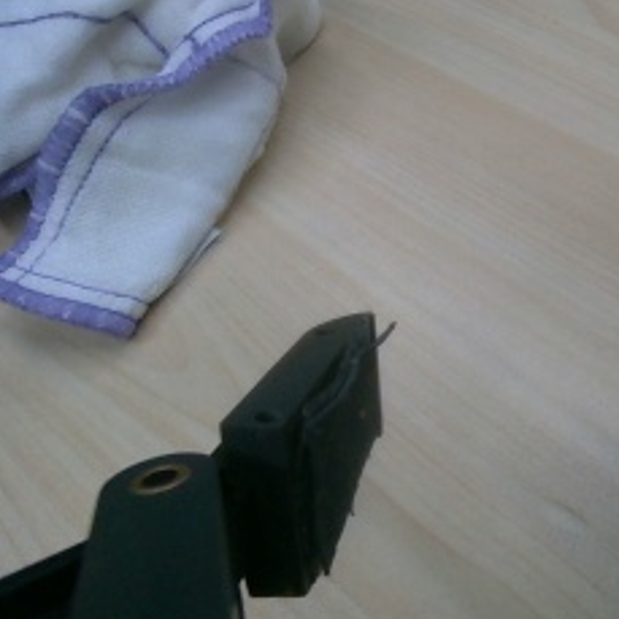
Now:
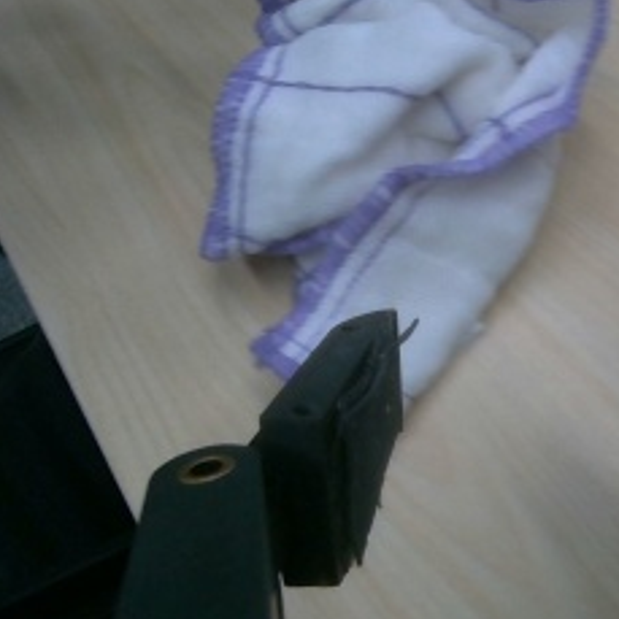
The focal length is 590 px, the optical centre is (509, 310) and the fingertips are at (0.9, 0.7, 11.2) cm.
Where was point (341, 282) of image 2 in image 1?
[59, 207]
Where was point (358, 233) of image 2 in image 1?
[63, 157]
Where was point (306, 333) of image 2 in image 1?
[28, 259]
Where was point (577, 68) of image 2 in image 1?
out of view
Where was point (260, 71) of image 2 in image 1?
out of view
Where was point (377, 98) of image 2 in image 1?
[59, 24]
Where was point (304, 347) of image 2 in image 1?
[27, 271]
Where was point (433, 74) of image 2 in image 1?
out of view
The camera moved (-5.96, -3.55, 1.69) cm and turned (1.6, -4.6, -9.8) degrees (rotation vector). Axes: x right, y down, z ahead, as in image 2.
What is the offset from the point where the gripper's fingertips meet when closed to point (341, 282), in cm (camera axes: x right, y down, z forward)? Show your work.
Same point in image 1: (59, 207)
Lens distortion: small
With the camera's turn undone = (59, 207) rotated by (-1.6, 4.6, 9.8) degrees = (153, 162)
Shift in x = 153 − 341 = -188 px
Pixels from centre = 153 − 509 = -356 px
Depth = (focal length × move right − pixels from centre × move ahead) / shift = (590 × (-5.96) − (-356) × 1.69) / (-188) = (-3516.4 − (-601.64)) / (-188) = -2914.76 / (-188) = 15.5 cm
Right of the camera = (x − centre x) × depth / focal length = (341 − 509) × 15.5 / 590 = -4.4 cm
Down from the camera = (y − centre y) × depth / focal length = (282 − 310) × 15.5 / 590 = -0.7 cm
Offset = (right, down, depth) − fingertips = (-4.4, -0.7, 15.5) − (0.9, 0.7, 11.2) = (-5.3, -1.4, 4.3) cm
Between the fingers? no
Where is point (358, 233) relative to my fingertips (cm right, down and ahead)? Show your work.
Same point in image 1: (63, 157)
Lens distortion: small
With the camera's turn undone = (63, 157) rotated by (-1.6, 4.6, 9.8) degrees = (165, 117)
Shift in x = 165 − 358 = -193 px
Pixels from centre = 165 − 509 = -344 px
Depth = (focal length × move right − pixels from centre × move ahead) / shift = (590 × (-5.96) − (-344) × 1.69) / (-193) = (-3516.4 − (-581.36)) / (-193) = -2935.04 / (-193) = 15.2 cm
Right of the camera = (x − centre x) × depth / focal length = (358 − 509) × 15.2 / 590 = -3.9 cm
Down from the camera = (y − centre y) × depth / focal length = (233 − 310) × 15.2 / 590 = -2.0 cm
Offset = (right, down, depth) − fingertips = (-3.9, -2.0, 15.2) − (0.9, 0.7, 11.2) = (-4.8, -2.7, 4.0) cm
Between the fingers? no
